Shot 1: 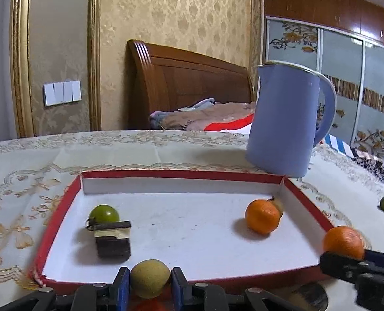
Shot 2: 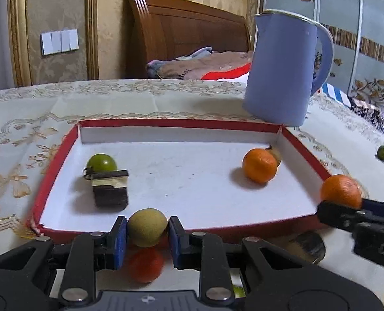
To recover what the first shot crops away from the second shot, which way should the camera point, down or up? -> down
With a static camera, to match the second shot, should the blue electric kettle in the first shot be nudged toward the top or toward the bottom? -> toward the top
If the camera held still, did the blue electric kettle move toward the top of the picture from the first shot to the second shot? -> yes
